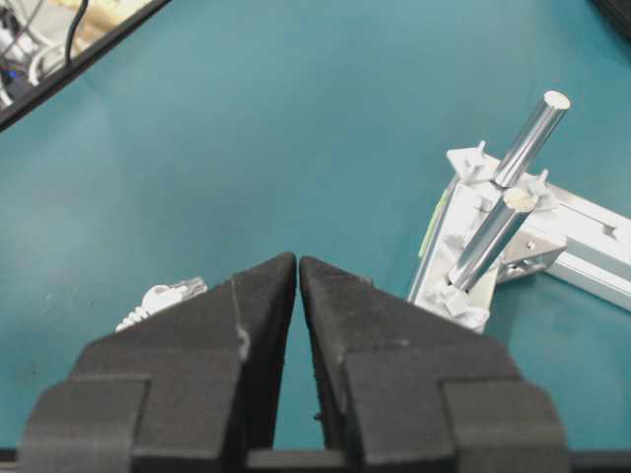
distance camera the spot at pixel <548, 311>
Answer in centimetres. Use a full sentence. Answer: The distance between the lens and the spot at pixel <548, 311> is 30.8 centimetres.
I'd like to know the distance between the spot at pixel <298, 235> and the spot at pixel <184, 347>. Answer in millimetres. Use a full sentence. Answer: The vector from the spot at pixel <298, 235> to the spot at pixel <184, 347> has a length of 234 millimetres.
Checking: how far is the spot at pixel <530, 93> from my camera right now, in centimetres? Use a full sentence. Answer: The spot at pixel <530, 93> is at a depth of 43.2 centimetres.
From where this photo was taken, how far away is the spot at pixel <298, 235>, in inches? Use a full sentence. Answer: The estimated depth of the spot at pixel <298, 235> from the camera is 12.4 inches.
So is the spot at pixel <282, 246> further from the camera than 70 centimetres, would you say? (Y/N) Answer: N
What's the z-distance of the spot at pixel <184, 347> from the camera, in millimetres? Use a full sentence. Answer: The distance from the camera to the spot at pixel <184, 347> is 83 millimetres.
